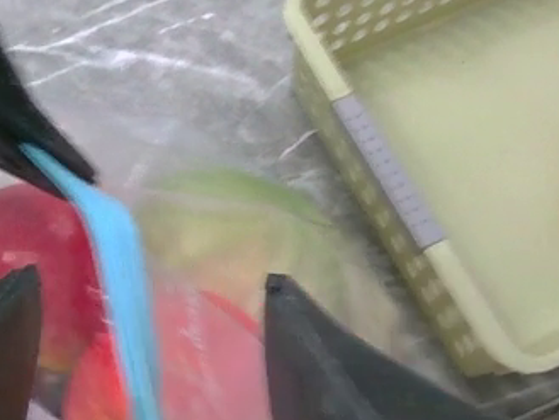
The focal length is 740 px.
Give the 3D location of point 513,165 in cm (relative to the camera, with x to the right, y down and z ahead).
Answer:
(12.9, -2.5, 43.5)

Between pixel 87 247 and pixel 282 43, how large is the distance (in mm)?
251

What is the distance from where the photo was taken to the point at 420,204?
1.089ft

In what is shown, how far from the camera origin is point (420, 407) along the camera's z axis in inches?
3.31

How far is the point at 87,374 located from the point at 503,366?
18.1cm

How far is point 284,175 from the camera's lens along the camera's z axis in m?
0.423

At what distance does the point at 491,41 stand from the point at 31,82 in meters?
0.280

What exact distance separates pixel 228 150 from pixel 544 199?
177 mm

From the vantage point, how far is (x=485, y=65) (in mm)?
457

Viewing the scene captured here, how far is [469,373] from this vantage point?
0.379 meters

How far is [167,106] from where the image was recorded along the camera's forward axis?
17.06 inches

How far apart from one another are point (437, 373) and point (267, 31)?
22.2cm

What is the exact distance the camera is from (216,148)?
0.426 meters

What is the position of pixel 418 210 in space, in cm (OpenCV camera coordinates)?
(5.9, 0.0, 33.1)

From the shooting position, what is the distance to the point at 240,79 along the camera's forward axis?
17.46 inches

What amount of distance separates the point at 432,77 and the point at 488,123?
4.2 centimetres

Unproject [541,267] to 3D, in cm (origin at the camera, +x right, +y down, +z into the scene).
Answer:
(13.6, 3.0, 41.5)

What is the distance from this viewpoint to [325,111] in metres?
0.385
